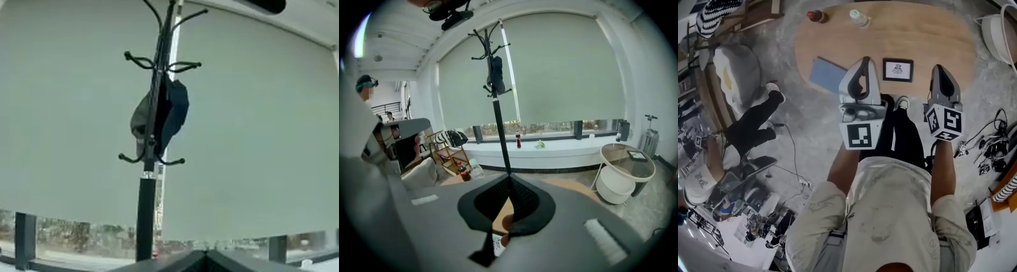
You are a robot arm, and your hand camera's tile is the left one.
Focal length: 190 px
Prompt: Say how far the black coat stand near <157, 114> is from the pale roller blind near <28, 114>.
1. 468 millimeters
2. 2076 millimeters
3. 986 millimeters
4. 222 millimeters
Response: 3.

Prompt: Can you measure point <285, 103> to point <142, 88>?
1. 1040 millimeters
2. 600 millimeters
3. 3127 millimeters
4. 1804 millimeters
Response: 1.

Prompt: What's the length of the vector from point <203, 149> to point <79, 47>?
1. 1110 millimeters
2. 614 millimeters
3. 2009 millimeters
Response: 1.

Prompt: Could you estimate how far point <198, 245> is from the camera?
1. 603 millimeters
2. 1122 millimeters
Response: 2.

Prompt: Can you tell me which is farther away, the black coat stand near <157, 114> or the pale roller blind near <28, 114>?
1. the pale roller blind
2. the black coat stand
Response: 1.

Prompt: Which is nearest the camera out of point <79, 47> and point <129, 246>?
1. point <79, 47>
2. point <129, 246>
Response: 2.

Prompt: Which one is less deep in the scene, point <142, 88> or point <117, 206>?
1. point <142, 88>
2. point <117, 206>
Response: 2.

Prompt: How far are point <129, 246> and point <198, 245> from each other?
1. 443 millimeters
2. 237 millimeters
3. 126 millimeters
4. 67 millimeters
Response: 1.

